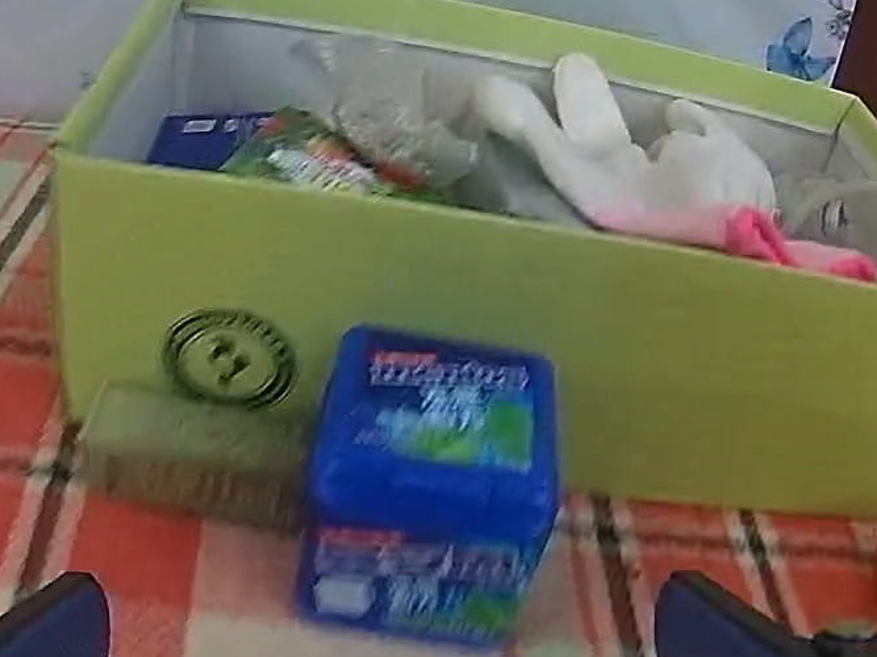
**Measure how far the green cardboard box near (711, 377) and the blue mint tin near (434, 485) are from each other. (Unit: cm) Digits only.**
9.4

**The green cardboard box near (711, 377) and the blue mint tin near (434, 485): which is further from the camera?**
green cardboard box

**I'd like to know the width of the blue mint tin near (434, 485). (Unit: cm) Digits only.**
5.3

